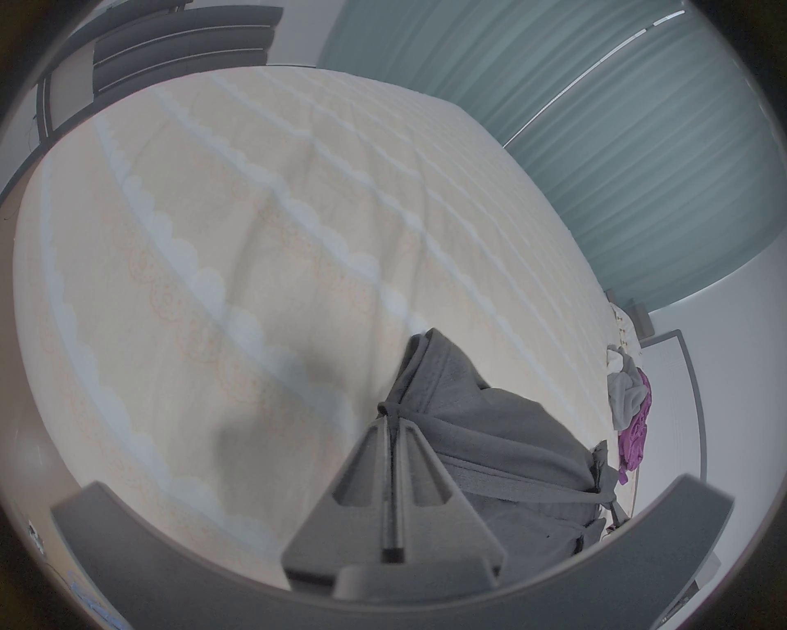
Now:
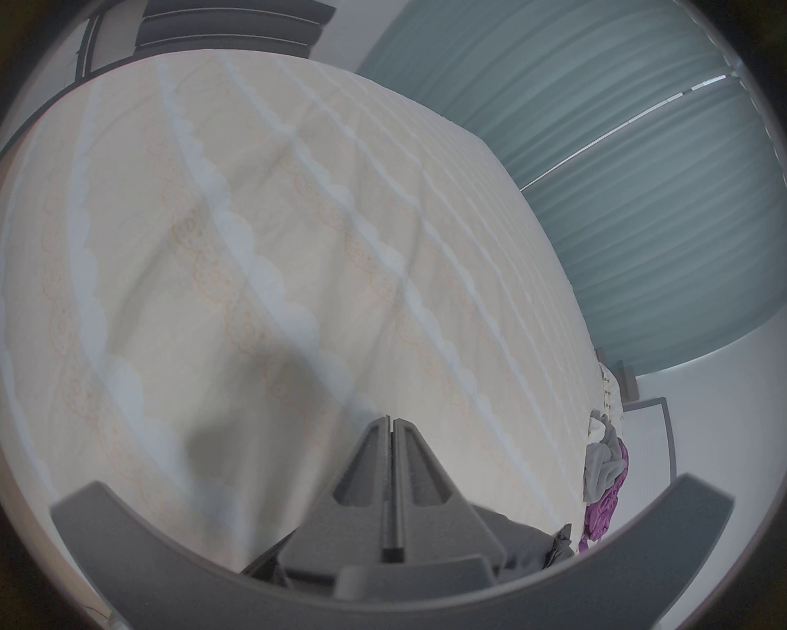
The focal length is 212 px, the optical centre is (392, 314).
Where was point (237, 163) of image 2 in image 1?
[280, 164]
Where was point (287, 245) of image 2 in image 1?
[340, 217]
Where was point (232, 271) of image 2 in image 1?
[310, 237]
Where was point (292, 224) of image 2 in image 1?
[338, 202]
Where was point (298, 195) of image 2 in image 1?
[334, 182]
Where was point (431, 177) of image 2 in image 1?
[423, 151]
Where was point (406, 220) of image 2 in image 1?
[414, 190]
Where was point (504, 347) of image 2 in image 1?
[511, 280]
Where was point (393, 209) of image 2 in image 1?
[402, 183]
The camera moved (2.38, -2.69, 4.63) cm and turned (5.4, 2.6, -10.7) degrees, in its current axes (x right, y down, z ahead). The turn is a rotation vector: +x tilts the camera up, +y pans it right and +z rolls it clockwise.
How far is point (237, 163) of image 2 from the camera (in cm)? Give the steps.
Same point in image 1: (280, 164)
Lens distortion: too large to triangulate
Estimated depth ≈ 9.5 cm
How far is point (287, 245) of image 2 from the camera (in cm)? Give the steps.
Same point in image 1: (340, 217)
Lens distortion: too large to triangulate
Estimated depth ≈ 10.2 cm
